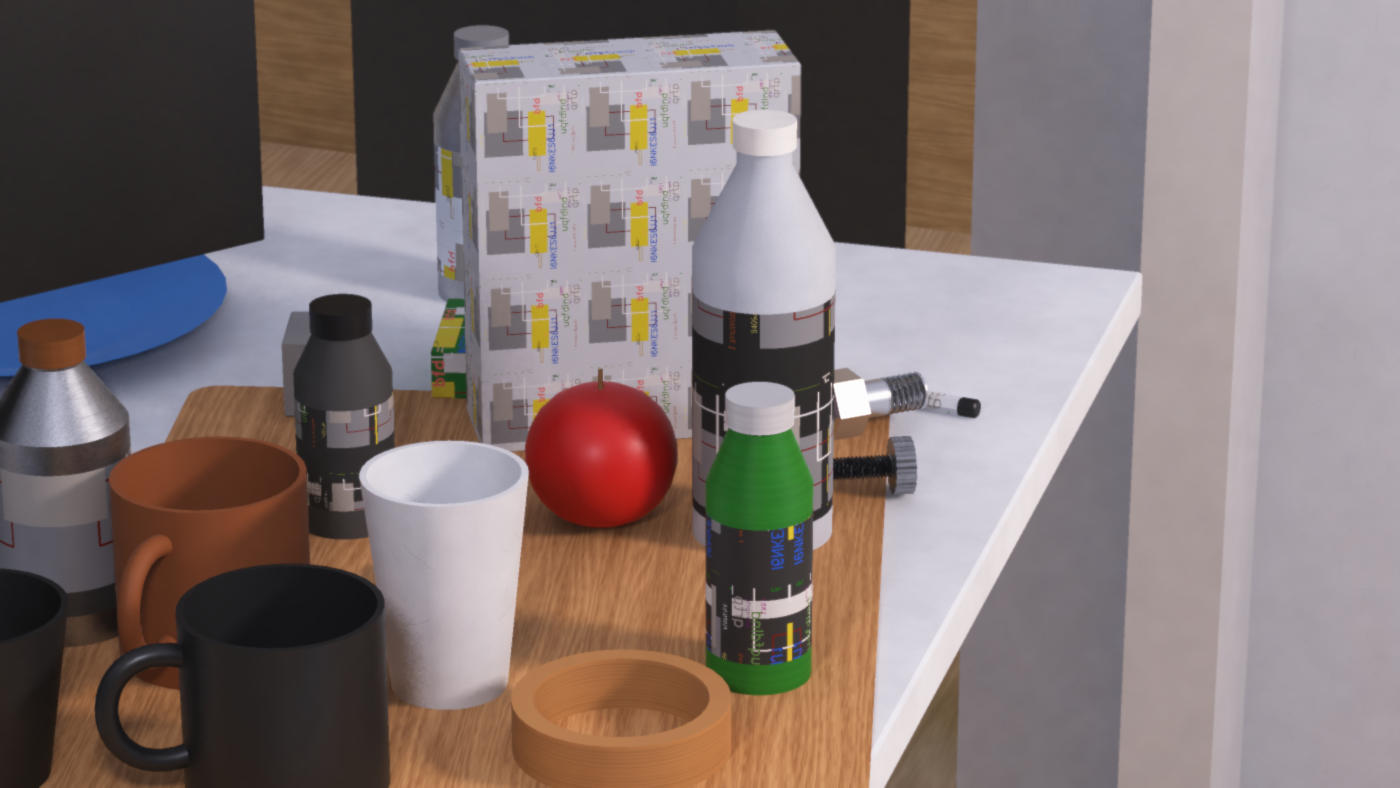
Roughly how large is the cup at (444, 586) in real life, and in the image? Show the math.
True span ≈ 11.9 cm
Edges: (444, 441), (444, 709)
Apparent span = 709 - 441 = 268 px
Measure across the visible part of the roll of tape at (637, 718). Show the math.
True span ≈ 9.3 cm
Edges: (511, 718), (730, 718)
Apparent span = 730 - 511 = 219 px
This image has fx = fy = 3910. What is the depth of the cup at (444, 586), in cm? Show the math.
Depth = focal length × true span / apparent span = 3910 × 11.9 / 268 = 173.6 cm
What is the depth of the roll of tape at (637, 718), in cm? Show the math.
Depth = focal length × true span / apparent span = 3910 × 9.3 / 219 = 166.0 cm
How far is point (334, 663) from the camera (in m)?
1.597
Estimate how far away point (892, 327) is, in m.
2.164
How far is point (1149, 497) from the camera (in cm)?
288.6
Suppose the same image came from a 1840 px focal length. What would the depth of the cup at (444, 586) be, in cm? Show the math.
Depth = focal length × true span / apparent span = 1840 × 11.9 / 268 = 81.7 cm
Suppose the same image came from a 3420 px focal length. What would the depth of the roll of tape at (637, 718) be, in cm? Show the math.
Depth = focal length × true span / apparent span = 3420 × 9.3 / 219 = 145.2 cm
